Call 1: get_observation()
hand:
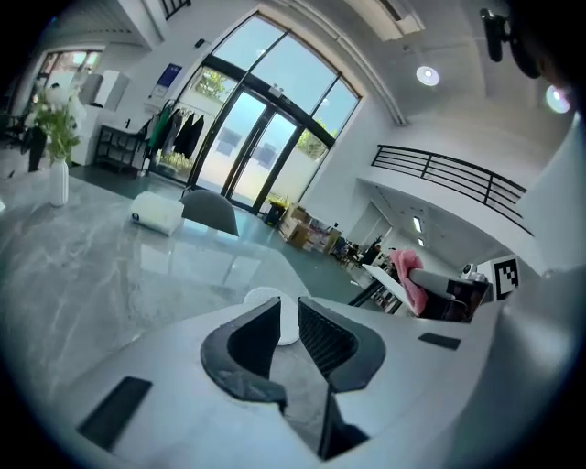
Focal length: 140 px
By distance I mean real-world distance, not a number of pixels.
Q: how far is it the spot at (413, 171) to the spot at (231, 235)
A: 4.13 meters.
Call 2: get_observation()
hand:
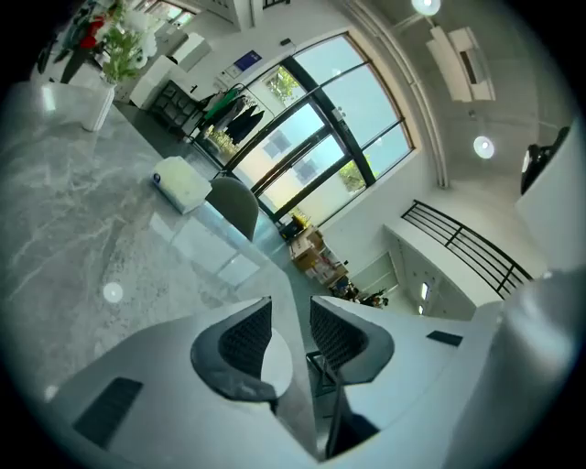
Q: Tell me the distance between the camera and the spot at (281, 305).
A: 0.41 meters.
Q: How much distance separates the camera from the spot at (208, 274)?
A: 0.27 meters.
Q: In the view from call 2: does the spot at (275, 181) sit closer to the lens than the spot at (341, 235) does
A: Yes.
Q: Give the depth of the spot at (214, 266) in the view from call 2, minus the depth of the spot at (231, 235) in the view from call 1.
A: -0.22 meters.
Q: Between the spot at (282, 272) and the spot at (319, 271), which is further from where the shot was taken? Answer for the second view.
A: The spot at (319, 271).
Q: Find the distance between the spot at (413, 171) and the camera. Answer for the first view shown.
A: 2.59 meters.
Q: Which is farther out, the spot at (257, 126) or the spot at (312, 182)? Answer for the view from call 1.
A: The spot at (312, 182).
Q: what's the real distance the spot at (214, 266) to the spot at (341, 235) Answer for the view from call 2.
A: 3.60 meters.
